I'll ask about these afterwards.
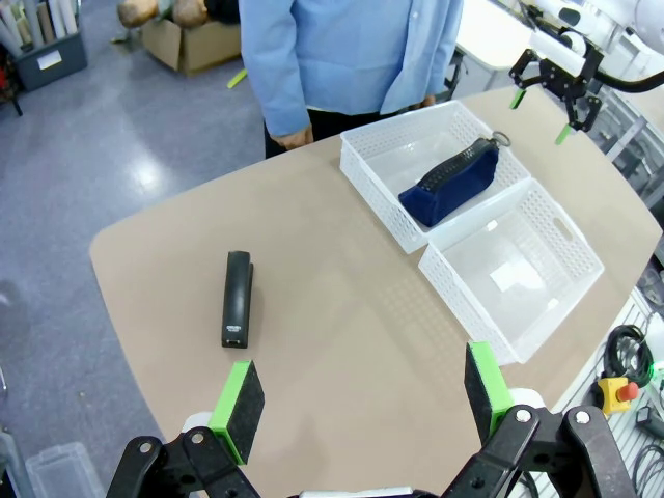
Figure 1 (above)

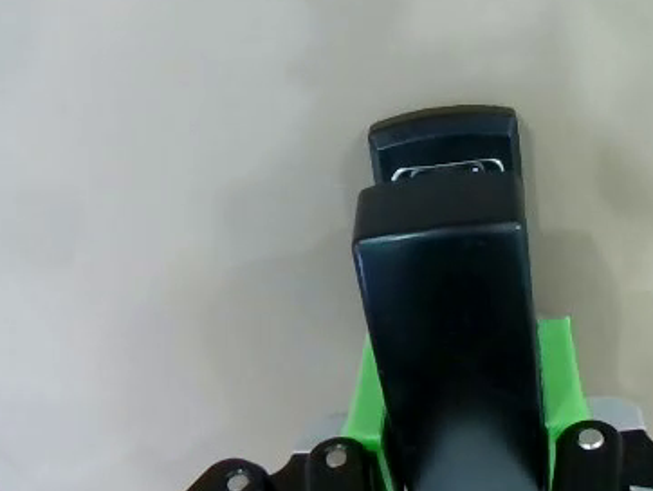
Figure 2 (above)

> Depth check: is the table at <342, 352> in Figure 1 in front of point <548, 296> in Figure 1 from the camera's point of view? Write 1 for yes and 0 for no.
1
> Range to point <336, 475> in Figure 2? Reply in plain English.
It's roughly 4.1 inches from the lens.
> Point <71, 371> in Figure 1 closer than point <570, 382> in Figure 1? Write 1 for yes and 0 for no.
0
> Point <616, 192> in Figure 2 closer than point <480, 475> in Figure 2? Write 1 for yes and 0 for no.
0
